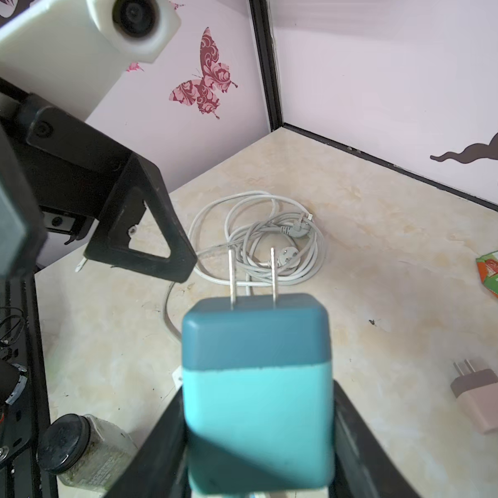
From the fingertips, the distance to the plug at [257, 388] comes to 0.026 m.
